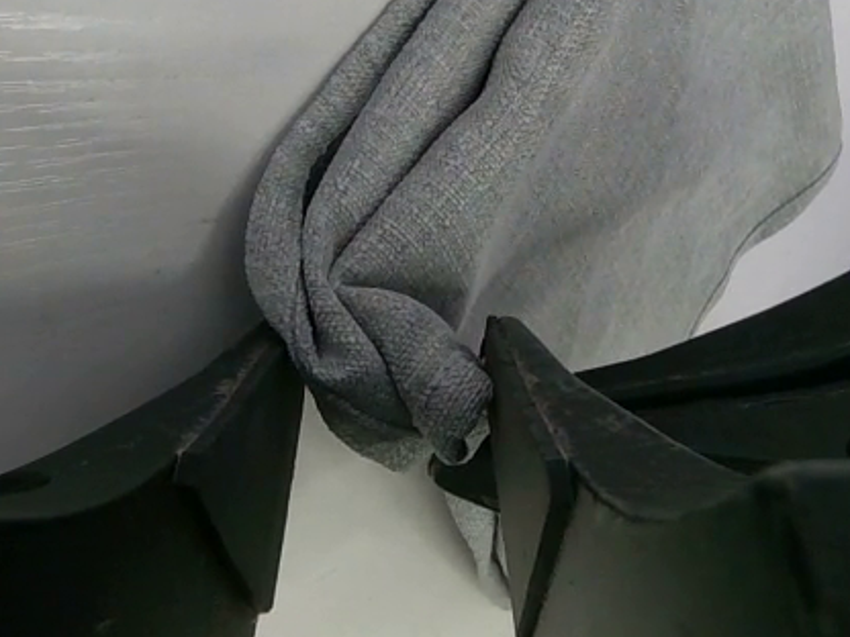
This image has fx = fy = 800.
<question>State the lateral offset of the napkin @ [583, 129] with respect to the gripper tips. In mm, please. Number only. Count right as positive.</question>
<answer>+45</answer>
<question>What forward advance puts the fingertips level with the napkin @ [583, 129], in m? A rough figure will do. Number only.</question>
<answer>0.06</answer>
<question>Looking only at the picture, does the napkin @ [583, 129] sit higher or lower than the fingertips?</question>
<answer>higher</answer>
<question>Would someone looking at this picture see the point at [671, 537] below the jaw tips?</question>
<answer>yes</answer>
